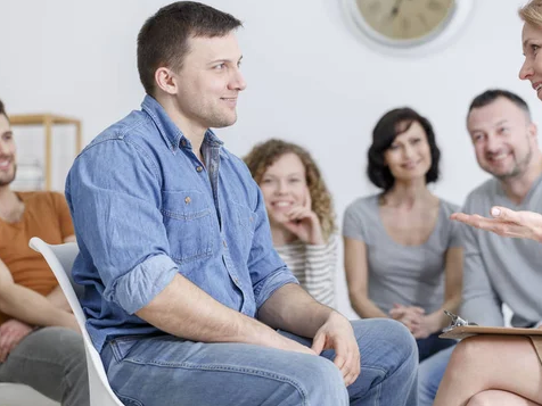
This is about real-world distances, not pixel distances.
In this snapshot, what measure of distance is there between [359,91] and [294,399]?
3092 millimetres

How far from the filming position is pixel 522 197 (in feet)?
9.66

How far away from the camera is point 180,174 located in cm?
176

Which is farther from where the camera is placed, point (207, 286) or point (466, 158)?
point (466, 158)

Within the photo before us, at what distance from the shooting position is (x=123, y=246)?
1590 mm

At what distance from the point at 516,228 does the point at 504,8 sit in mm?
3034

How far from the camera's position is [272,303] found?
75.0 inches

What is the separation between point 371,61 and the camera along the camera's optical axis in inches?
173

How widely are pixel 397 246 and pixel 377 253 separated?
8 cm

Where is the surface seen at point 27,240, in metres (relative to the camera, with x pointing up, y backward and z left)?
(-0.12, -2.82, 0.77)

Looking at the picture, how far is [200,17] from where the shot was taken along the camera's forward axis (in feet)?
6.13

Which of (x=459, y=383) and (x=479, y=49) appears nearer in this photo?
(x=459, y=383)

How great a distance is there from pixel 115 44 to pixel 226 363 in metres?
3.26

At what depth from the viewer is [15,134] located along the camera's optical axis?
14.6ft

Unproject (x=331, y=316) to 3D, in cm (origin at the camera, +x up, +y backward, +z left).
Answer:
(-23, -175, -12)

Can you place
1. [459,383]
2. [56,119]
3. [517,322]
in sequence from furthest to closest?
[56,119]
[517,322]
[459,383]

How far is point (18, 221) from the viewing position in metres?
2.87

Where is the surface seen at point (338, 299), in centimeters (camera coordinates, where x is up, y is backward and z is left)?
(-49, -444, -34)

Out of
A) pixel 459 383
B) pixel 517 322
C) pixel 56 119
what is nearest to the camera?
pixel 459 383

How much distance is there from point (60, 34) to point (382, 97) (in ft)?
5.49

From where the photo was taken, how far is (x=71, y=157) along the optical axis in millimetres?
4459

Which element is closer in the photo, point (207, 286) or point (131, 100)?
point (207, 286)

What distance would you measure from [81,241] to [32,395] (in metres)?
0.92
